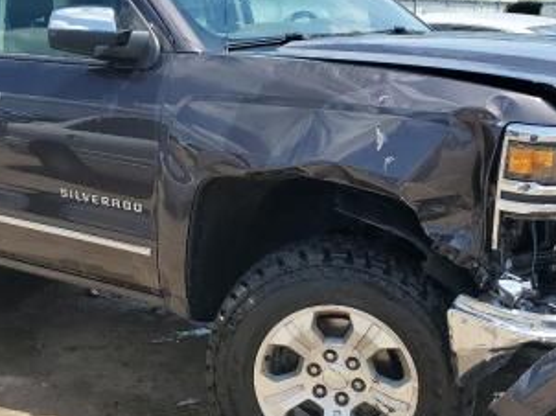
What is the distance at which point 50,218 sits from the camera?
385 cm

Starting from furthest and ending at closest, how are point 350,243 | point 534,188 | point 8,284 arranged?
1. point 8,284
2. point 350,243
3. point 534,188

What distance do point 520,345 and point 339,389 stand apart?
26.2 inches

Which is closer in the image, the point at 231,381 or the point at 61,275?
the point at 231,381

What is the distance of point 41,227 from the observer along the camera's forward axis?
3.89 metres

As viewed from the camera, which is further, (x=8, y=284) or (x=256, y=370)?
(x=8, y=284)

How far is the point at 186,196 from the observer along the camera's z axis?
338 cm

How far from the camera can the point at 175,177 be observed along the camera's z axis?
134 inches

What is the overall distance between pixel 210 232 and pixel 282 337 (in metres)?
0.49

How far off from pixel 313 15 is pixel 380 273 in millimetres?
1424

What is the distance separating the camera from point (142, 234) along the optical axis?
355 cm

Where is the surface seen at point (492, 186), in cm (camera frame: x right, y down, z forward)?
(61, -6, 278)

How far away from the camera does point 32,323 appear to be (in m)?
5.13

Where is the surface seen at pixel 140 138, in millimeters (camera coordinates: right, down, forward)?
(-499, -251, 3484)

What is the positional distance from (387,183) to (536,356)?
2.22 feet

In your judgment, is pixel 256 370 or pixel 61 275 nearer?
pixel 256 370

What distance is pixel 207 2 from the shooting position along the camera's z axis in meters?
3.73

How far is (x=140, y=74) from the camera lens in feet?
11.5

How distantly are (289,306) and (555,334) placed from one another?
85 centimetres

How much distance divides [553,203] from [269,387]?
114 cm

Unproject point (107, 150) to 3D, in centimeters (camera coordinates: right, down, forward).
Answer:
(-64, -22, 358)

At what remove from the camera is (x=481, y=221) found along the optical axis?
9.22 ft

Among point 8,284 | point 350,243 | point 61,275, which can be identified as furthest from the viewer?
point 8,284
